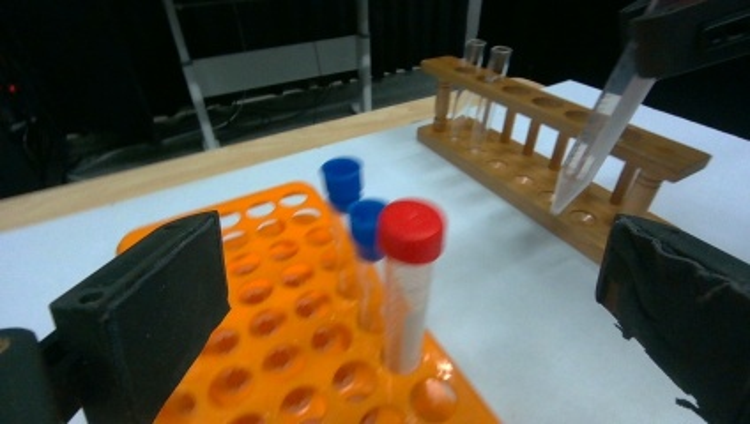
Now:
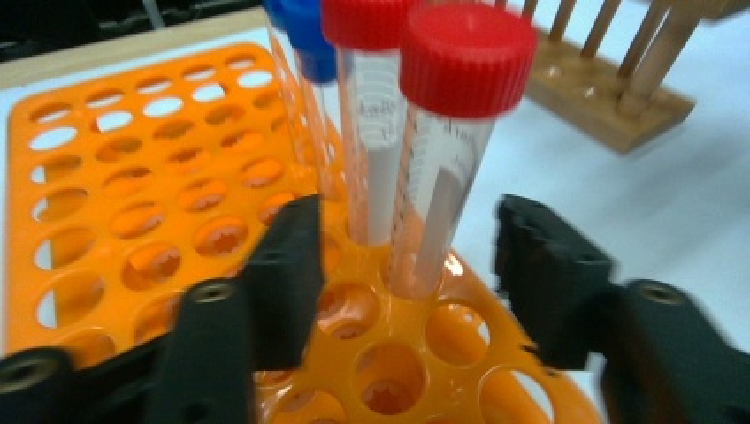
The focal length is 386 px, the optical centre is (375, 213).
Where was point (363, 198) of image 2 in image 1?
[397, 341]
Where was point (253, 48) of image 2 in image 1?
[305, 188]
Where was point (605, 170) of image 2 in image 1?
hidden
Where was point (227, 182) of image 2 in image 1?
[288, 313]
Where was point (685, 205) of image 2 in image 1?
hidden
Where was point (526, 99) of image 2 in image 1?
[531, 222]
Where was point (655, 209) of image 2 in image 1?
hidden
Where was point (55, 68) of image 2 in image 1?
[135, 183]
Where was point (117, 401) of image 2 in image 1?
on the gripper
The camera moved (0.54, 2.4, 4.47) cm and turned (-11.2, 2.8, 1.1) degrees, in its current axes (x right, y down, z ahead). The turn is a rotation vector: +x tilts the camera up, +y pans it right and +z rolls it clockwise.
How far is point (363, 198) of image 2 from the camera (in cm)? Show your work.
In image 1: (397, 341)
Lens distortion: small
Corrected for the turn = (397, 341) rotated by (11.2, -2.8, -1.1) degrees = (379, 261)
Shift in y = 261 - 198 = 63 px
Pixels from centre = 261 - 213 = 48 px
Depth = (focal length · move down - pixels from centre · move ahead) / shift = (386 · 2.4 - 48 · 4.47) / 63 = (926.4 - 214.56) / 63 = 711.84 / 63 = 11.3 cm
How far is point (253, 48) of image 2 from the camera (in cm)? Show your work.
In image 1: (305, 188)
Lens distortion: small
Corrected for the turn = (305, 188) rotated by (11.2, -2.8, -1.1) degrees = (281, 111)
Shift in y = 111 - 48 = 63 px
Pixels from centre = 111 - 213 = -102 px
Depth = (focal length · move down - pixels from centre · move ahead) / shift = (386 · 2.4 - (-102) · 4.47) / 63 = (926.4 - (-455.94)) / 63 = 1382.34 / 63 = 21.9 cm
